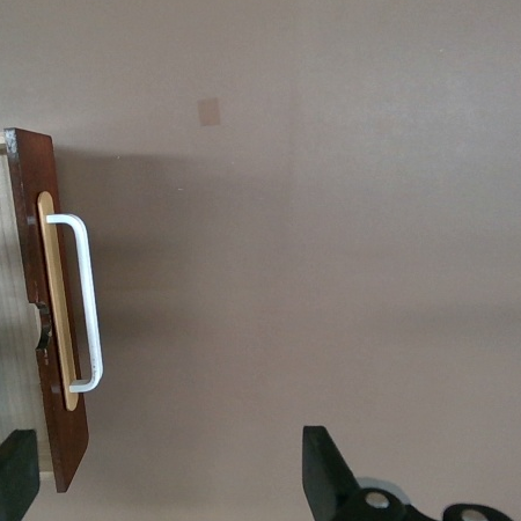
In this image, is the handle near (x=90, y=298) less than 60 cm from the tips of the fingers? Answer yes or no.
Yes
